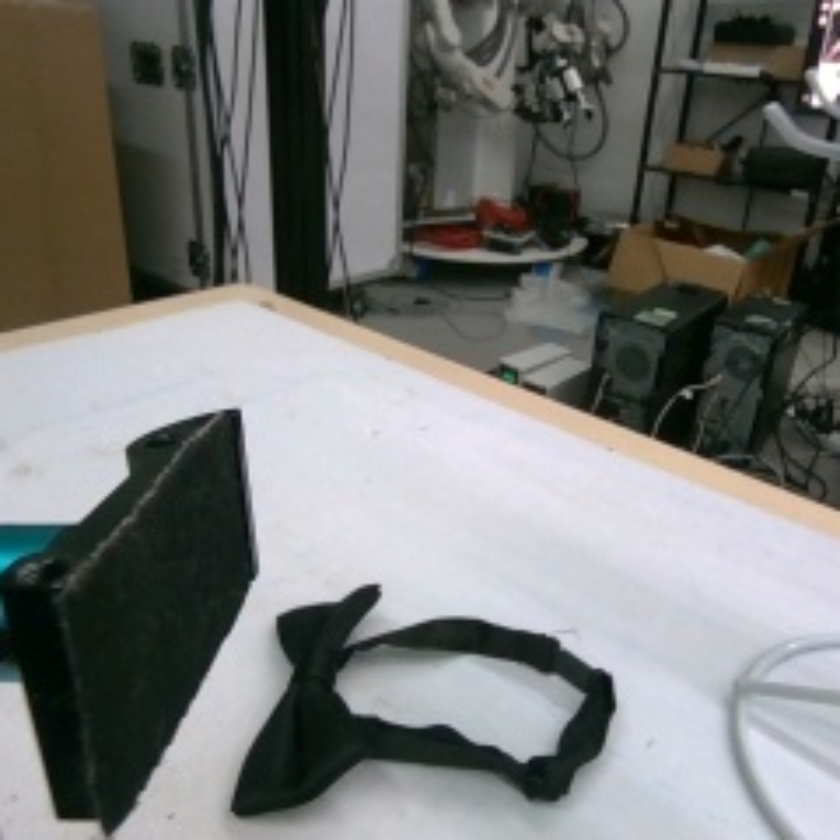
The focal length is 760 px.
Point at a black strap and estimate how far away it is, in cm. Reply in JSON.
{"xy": [316, 740], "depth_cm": 24.8}
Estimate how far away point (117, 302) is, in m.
1.984
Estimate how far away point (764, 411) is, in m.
1.791
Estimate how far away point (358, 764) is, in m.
0.265
